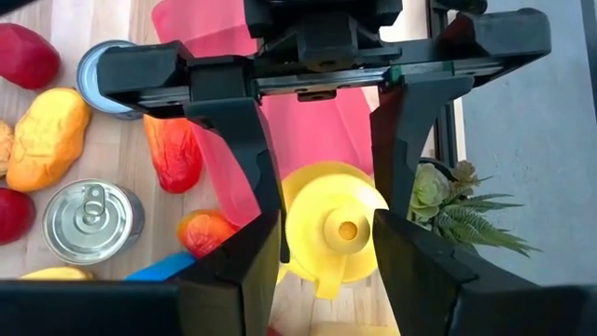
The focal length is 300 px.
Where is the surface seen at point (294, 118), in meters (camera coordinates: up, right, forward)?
(0.066, -0.006, 0.393)

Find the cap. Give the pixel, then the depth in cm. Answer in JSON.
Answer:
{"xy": [336, 219], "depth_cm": 11.9}

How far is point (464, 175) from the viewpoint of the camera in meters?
0.317

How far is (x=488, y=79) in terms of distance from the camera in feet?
0.488

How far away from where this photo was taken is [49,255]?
1.101 ft

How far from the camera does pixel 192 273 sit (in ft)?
0.201

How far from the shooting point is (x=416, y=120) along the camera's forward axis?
5.03 inches

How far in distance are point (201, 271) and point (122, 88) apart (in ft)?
0.288

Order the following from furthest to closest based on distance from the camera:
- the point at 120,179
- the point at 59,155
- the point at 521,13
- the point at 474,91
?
the point at 474,91, the point at 120,179, the point at 59,155, the point at 521,13

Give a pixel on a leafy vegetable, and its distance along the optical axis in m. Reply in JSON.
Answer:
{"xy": [448, 200], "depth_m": 0.320}

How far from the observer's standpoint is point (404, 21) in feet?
1.412

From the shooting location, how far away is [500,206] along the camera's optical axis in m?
0.320

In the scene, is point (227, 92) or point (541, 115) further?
point (541, 115)

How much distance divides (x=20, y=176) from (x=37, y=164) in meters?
0.022

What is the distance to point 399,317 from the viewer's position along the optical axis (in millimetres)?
85

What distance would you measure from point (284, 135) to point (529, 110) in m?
1.540

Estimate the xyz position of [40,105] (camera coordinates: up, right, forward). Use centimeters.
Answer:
(6.5, -26.7, 31.1)

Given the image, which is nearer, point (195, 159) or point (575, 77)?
point (195, 159)

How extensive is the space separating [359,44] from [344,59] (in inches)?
0.63
